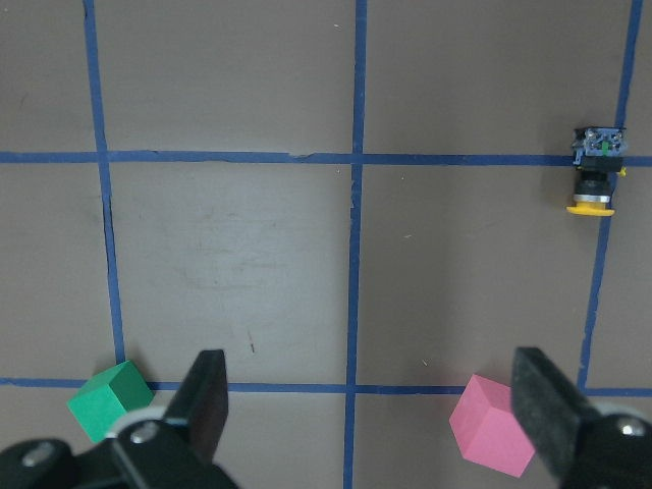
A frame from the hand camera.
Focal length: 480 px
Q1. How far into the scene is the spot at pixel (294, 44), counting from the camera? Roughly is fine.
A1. It's about 0.42 m away.

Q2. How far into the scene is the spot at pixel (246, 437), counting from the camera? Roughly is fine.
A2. It's about 0.51 m away.

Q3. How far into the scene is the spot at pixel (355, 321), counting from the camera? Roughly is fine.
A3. It's about 0.48 m away.

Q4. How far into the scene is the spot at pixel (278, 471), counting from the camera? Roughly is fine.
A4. It's about 0.52 m away.

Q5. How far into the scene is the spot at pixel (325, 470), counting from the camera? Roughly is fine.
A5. It's about 0.52 m away.

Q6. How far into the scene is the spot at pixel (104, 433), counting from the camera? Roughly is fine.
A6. It's about 0.45 m away.

